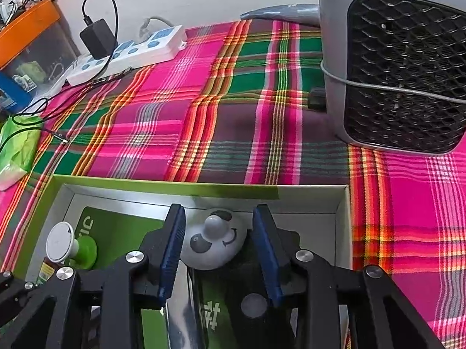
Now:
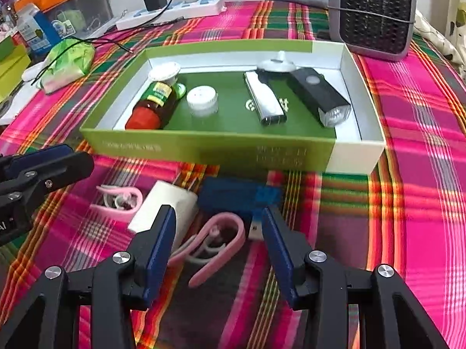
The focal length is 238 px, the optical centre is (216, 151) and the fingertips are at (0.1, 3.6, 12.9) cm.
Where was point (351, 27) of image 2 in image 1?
[369, 117]
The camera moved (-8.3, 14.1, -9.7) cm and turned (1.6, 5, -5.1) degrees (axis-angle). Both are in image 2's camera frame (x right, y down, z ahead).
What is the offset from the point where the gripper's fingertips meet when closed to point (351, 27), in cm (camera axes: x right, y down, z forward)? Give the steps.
In image 1: (369, 117)
Lens distortion: too large to triangulate
Depth ≈ 22.6 cm
Right of the camera ≈ 16.3 cm
Down from the camera ≈ -15.2 cm
From the fingertips = (right, down, depth) - fingertips = (16.3, -15.2, 22.6) - (0.1, 3.6, 12.9) = (16.2, -18.8, 9.7) cm
Is that point where the fingertips would close? no
